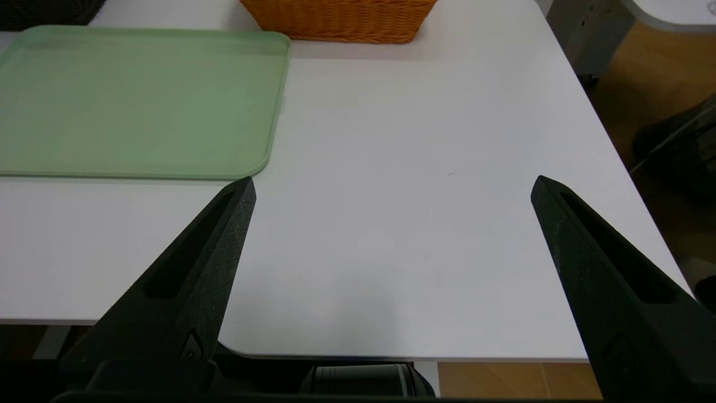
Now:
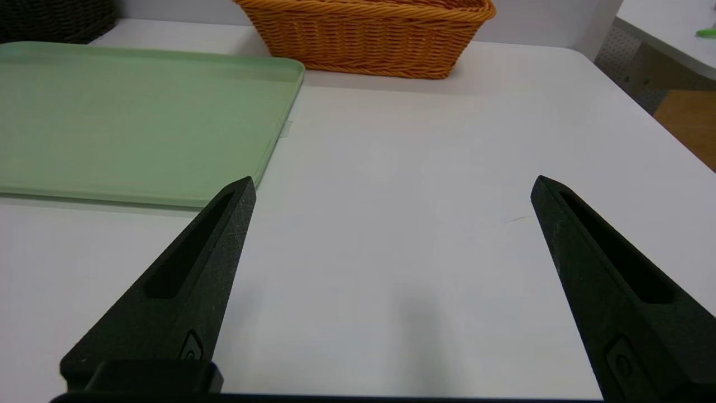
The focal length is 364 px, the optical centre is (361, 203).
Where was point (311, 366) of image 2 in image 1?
[319, 277]
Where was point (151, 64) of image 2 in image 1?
[157, 44]
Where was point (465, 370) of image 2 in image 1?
[407, 273]
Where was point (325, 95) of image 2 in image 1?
[310, 68]
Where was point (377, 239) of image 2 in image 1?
[356, 195]
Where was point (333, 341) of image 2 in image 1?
[331, 262]
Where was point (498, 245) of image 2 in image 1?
[436, 194]
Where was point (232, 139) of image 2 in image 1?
[243, 119]
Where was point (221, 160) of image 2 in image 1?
[238, 139]
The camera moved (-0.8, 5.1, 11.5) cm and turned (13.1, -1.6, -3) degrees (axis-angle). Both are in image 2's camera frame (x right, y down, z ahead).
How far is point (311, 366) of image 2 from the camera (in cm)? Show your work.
In image 1: (319, 277)
Lens distortion: small
Without the rotation = (319, 277) rotated by (-13.1, 1.6, 3) degrees = (320, 367)
Parallax in x = 320 − 311 = 9 px, too small to triangulate
Estimated depth ≈ 18.1 cm
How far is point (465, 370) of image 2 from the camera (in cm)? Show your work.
In image 1: (407, 273)
Lens distortion: small
Without the rotation = (407, 273) rotated by (-13.1, 1.6, 3) degrees = (415, 368)
Parallax in x = 415 − 465 = -50 px
Pixels from centre = 415 − 361 = 54 px
Depth = (focal length × move right − pixels from centre × move ahead) ÷ parallax = (364 × (-0.8) − 54 × 11.5) ÷ (-50) = (-291.2 − 621) ÷ (-50) = -912.2 ÷ (-50) = 18.2 cm
